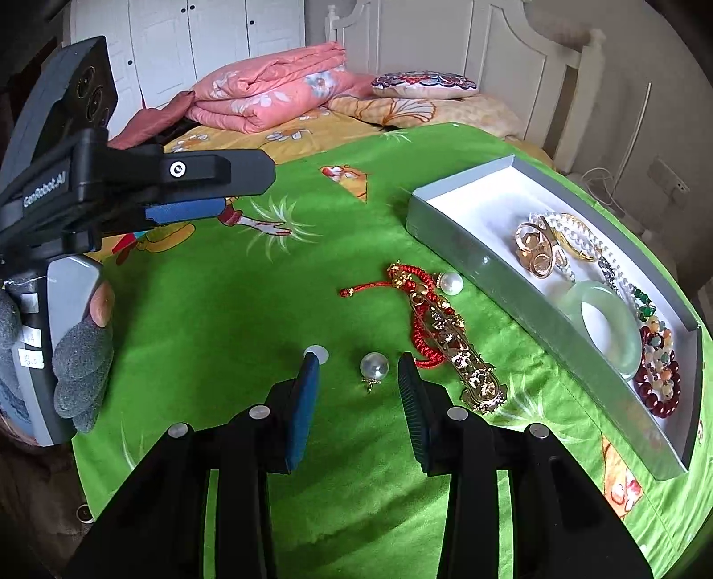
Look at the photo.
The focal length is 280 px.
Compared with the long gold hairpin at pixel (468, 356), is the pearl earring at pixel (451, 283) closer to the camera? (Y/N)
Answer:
N
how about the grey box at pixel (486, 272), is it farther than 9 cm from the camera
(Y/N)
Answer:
Y
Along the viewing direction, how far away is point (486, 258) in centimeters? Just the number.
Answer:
14.2
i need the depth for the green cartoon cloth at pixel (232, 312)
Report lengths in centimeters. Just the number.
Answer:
15.1
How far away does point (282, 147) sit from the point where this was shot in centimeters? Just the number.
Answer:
63.8
